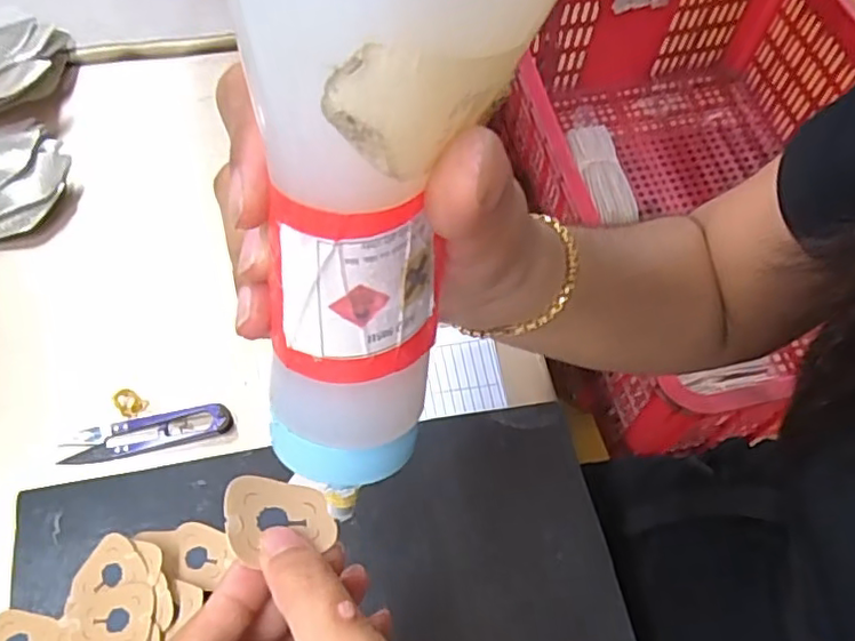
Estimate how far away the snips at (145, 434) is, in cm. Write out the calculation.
Edges: (61, 454), (233, 417)
Actual size ≈ 10.3 cm
Size in pixels = sqrt((233 - 61)^2 + (454 - 417)^2) = 176 px
Focal length ≈ 680 px
Depth = focal length * actual size / size in pixels = 680 * 10.3 / 176 = 39.8 cm
